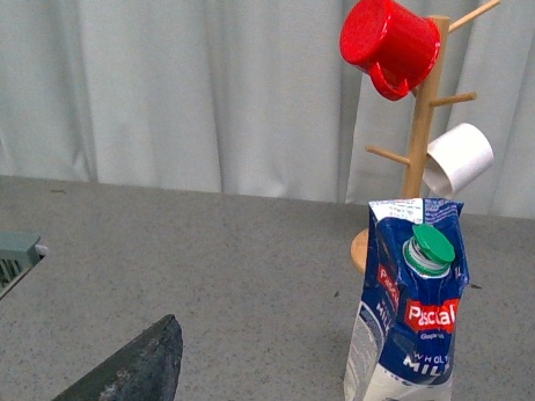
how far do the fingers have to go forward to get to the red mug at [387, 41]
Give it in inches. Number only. 14.2
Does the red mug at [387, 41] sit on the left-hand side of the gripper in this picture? No.
